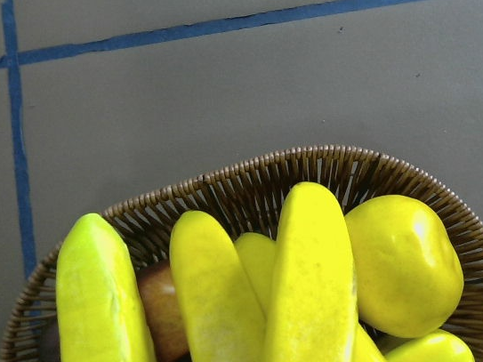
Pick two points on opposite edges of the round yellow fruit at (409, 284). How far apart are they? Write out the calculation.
Actual size ≈ 7.5 cm
Endpoints: (397, 195), (416, 336)
Size in pixels = sqrt((416 - 397)^2 + (336 - 195)^2) = 142 px
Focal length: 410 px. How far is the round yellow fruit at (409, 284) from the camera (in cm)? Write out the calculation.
Distance from the camera = focal length * actual size / size in pixels = 410 * 7.5 / 142 = 21.7 cm
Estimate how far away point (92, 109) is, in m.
0.299
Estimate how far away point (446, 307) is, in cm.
21.0
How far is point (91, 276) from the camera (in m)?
0.201
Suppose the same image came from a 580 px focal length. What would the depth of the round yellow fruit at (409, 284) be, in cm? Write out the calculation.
Distance from the camera = focal length * actual size / size in pixels = 580 * 7.5 / 142 = 30.6 cm
